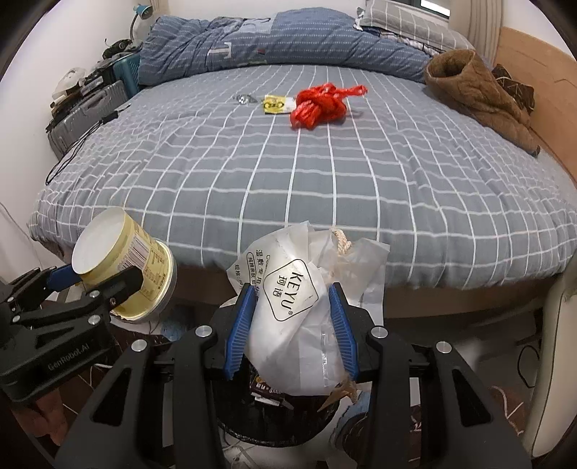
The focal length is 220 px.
Input: How far are the can @ (123, 267) and the crumpled white plastic bag @ (299, 310) from each other?
Output: That's roughly 0.12 meters.
Input: Tell me: the surface at (222, 345) or the can @ (123, 267), which is nearer the camera?
Output: the surface at (222, 345)
Input: Is the surface at (481, 268) nearer the camera than the surface at (268, 349) is?
Output: no
Input: Quick sanity check: the crumpled white plastic bag @ (299, 310) more than 0.05 meters out from the camera?
Output: yes
Input: What's the depth of the surface at (321, 168) in this frame?
Output: It's 0.26 meters away.
